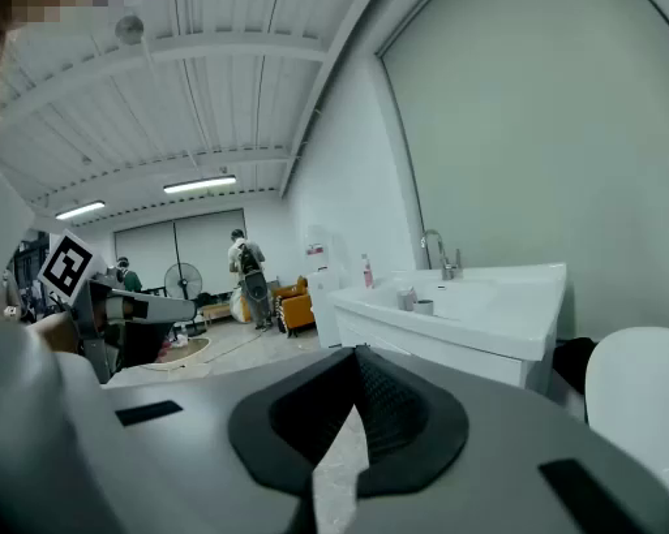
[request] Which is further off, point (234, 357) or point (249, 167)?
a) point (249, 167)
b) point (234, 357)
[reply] a) point (249, 167)
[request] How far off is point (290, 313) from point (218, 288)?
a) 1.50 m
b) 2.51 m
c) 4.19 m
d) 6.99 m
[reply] b) 2.51 m
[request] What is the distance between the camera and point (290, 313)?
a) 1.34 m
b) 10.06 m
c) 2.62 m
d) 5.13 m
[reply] c) 2.62 m
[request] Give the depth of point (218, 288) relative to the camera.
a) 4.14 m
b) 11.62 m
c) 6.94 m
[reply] a) 4.14 m
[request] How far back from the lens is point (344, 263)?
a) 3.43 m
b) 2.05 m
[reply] b) 2.05 m
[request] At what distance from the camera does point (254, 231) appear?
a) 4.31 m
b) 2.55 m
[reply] a) 4.31 m
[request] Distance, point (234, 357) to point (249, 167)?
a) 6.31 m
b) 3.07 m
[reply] b) 3.07 m
